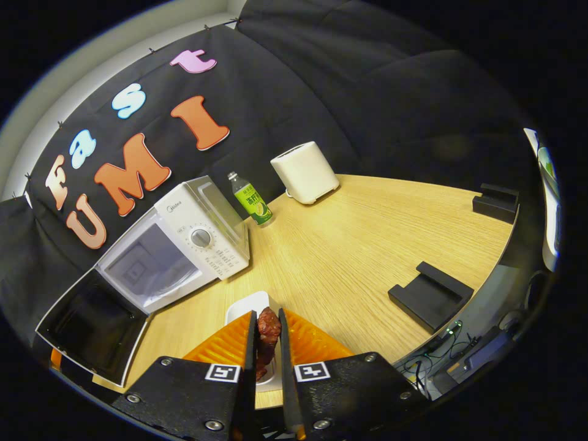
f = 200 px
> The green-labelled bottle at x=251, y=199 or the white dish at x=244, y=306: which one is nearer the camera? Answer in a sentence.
Pretty sure it's the white dish.
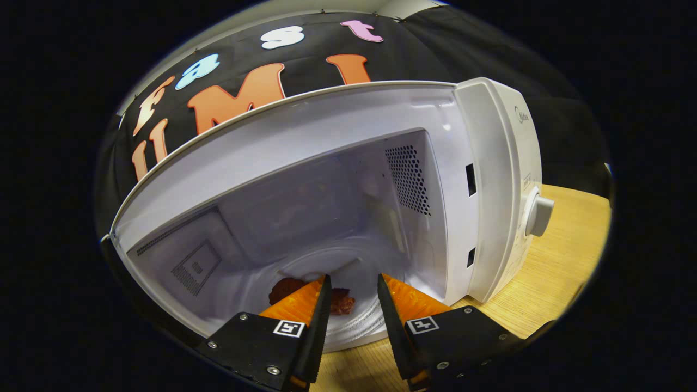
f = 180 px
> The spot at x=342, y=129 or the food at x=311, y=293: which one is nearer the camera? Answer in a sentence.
Pretty sure it's the spot at x=342, y=129.
